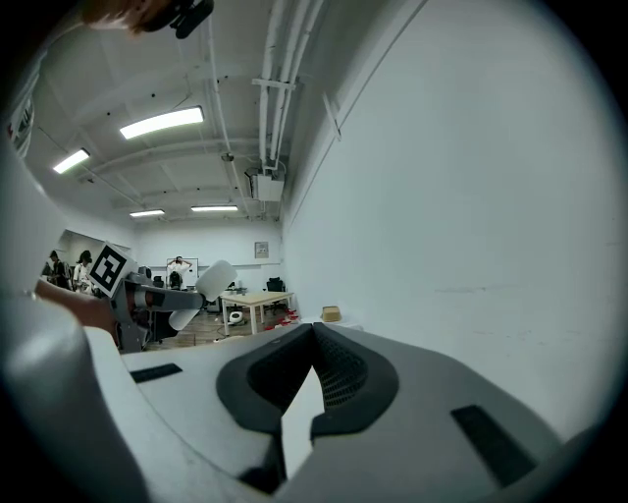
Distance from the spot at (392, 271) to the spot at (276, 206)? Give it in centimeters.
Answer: 455
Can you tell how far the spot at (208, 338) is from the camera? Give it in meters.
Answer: 2.26
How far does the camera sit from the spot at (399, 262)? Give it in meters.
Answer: 0.55
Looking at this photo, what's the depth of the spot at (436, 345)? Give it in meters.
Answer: 0.36
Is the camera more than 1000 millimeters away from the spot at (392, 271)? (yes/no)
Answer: no
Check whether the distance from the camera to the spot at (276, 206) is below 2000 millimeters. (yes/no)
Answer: no
